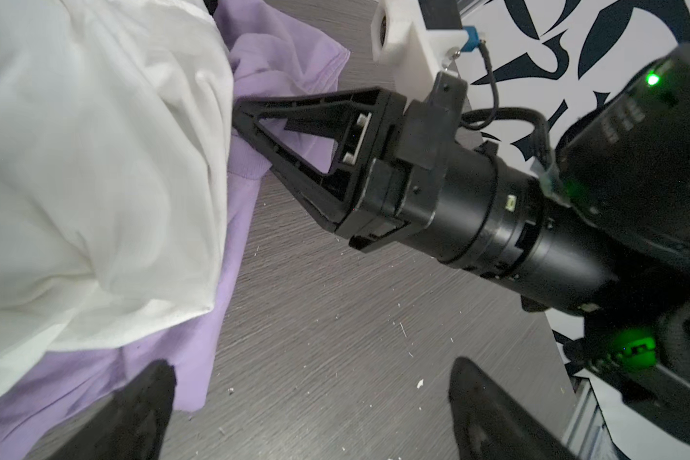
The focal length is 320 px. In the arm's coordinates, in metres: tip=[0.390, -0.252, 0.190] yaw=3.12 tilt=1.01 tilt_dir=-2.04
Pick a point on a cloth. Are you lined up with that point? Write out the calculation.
Cloth: at (74, 377)
Where the gripper would land if it went straight down: (158, 360)
Gap right in the image ≈ -0.047 m
Gap up in the image ≈ -0.006 m
Image right, in the arm's axes = (cos(yaw), sin(yaw)) = (cos(3.12), sin(3.12)) = (-1.000, 0.022)
Image up, in the arm's axes = (-sin(yaw), cos(yaw)) = (-0.022, -1.000)
Move = gap right * image right + gap up * image up = -0.047 * (-1.000, 0.022) + (-0.006) * (-0.022, -1.000) = (0.047, 0.005) m
Target = tip + move = (0.390, -0.252) + (0.047, 0.005) = (0.437, -0.247) m
Distance to move = sqrt(0.047^2 + 0.005^2) = 0.047 m
Lined up (within 0.02 m)? 0.047 >= 0.02, so no
